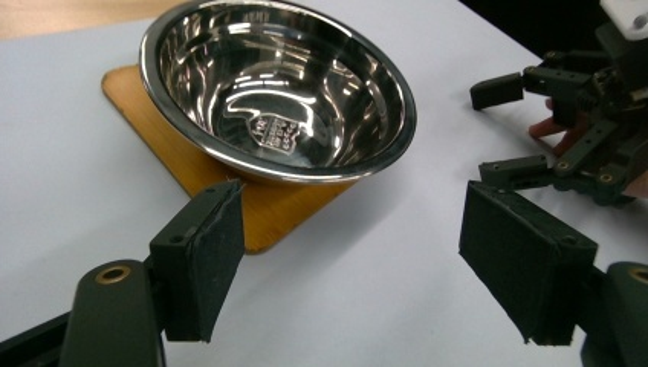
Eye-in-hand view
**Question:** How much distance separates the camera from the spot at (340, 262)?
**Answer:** 7 inches

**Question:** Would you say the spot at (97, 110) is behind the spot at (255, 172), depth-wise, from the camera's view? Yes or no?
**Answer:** yes

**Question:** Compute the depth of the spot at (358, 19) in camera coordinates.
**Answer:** 13 inches

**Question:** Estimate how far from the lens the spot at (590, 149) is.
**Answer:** 8 inches

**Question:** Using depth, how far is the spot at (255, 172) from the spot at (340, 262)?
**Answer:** 3 inches

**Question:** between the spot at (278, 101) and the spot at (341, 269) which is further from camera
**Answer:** the spot at (278, 101)

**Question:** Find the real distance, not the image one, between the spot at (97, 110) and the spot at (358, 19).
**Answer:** 10 inches

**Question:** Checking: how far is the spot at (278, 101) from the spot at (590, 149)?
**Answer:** 8 inches

